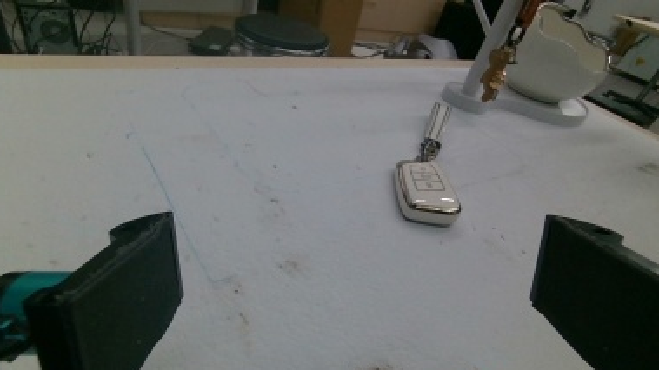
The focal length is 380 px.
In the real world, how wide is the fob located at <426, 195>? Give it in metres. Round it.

about 0.04m

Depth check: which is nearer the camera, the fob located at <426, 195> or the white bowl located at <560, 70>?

the fob

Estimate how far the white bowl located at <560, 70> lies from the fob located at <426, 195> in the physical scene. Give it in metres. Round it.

about 0.34m

